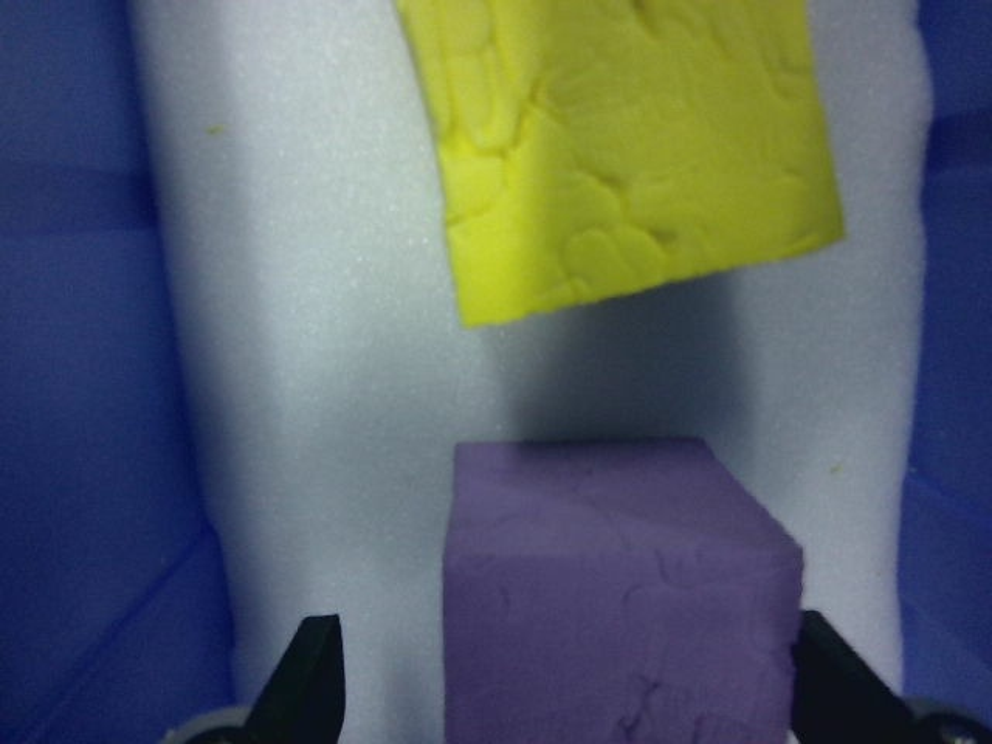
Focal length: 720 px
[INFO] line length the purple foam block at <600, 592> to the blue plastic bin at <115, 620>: 93mm
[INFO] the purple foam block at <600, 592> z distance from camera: 122mm
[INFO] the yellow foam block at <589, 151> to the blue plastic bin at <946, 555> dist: 130mm
